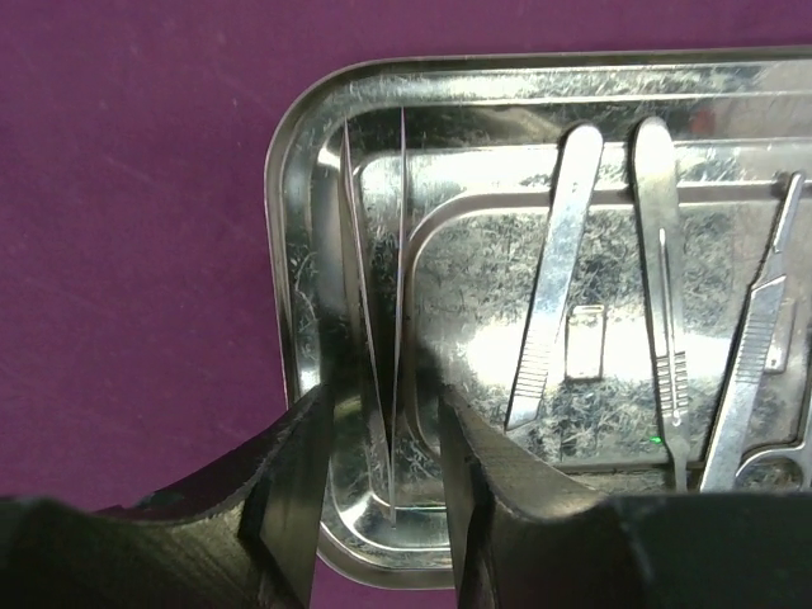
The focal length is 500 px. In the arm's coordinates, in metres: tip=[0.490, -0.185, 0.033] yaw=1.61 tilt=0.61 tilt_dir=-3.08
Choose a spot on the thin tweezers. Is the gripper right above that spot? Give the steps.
Thin tweezers: pixel (385, 438)
Spot straight below the gripper: (388, 377)
Gap right in the image ≈ -0.002 m
Gap up in the image ≈ -0.022 m
Image right, in the arm's axes = (cos(yaw), sin(yaw)) = (cos(1.61), sin(1.61)) = (-0.039, 0.999)
Image up, in the arm's axes = (-sin(yaw), cos(yaw)) = (-0.999, -0.039)
Move = gap right · image right + gap up · image up = -0.002 · (-0.039, 0.999) + (-0.022) · (-0.999, -0.039) = (0.022, -0.001) m
Goal = tip + move = (0.490, -0.185) + (0.022, -0.001) = (0.512, -0.186) m
Distance to move = √(0.022² + (-0.001)²) = 0.022 m
Lined up (within 0.02 m)? 0.022 ≥ 0.02, so no
